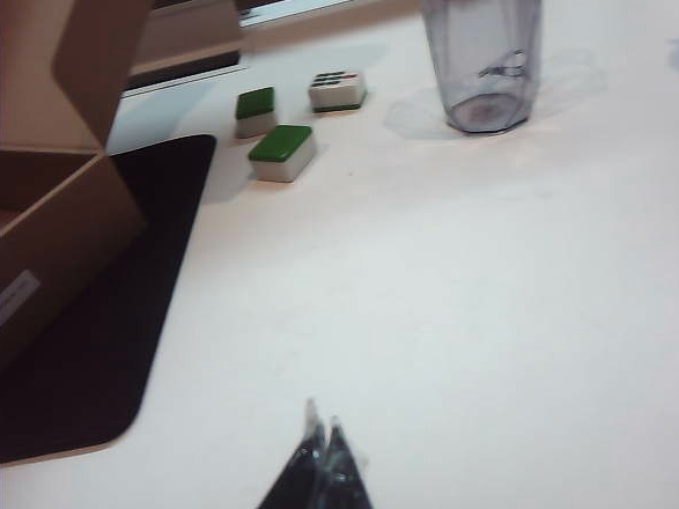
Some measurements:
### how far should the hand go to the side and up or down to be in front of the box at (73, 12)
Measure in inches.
6.4in left; 1.3in up

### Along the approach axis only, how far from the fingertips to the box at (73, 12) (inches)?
9.7in

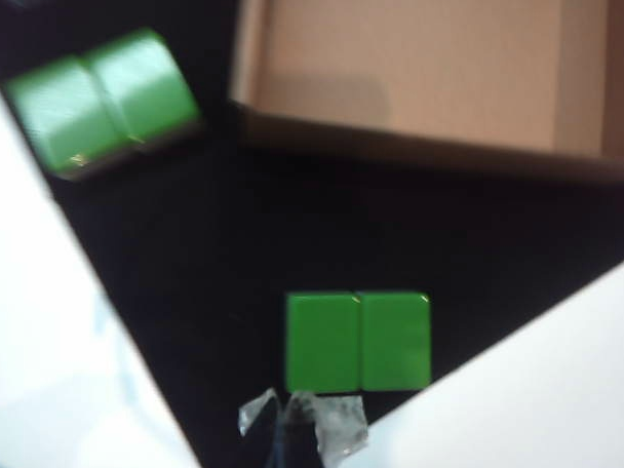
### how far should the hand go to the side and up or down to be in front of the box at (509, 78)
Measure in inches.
4.2in right; 1.1in up

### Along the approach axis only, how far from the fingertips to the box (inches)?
7.8in

